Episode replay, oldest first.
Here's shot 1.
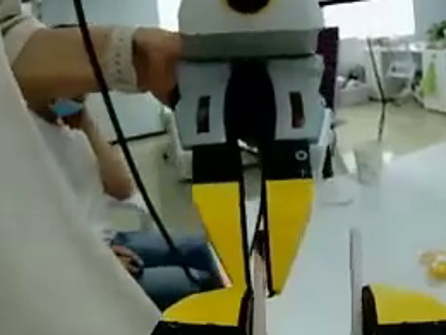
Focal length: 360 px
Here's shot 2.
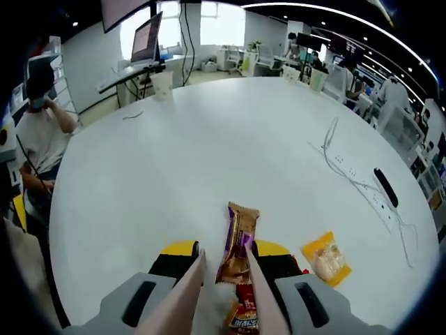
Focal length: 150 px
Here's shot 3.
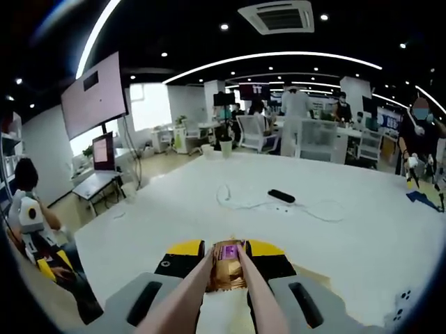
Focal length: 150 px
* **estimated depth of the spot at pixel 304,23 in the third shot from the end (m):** 0.174
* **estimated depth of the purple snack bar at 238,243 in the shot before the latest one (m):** 0.132
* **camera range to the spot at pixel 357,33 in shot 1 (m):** 4.707
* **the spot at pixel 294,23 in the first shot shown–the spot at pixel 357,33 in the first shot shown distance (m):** 5.238
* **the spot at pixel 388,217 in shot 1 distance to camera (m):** 0.611
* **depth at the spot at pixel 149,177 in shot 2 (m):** 0.198
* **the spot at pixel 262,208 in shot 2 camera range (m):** 0.175
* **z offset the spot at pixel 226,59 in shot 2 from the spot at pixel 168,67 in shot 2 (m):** 1.880
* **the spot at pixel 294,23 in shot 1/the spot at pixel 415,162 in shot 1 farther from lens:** spot at pixel 415,162 in shot 1
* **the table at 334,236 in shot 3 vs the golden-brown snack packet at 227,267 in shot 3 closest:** golden-brown snack packet
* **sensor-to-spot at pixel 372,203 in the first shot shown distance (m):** 0.672
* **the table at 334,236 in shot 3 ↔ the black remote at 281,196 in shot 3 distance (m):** 0.262
